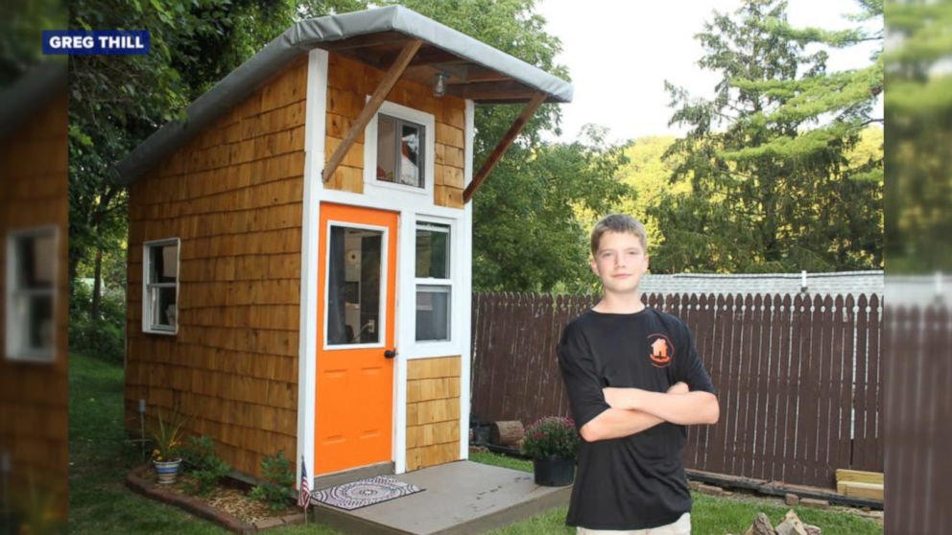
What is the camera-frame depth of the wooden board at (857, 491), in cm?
599.2
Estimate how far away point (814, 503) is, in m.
6.113
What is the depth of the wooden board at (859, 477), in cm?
610.2
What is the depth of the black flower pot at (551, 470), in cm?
582.4
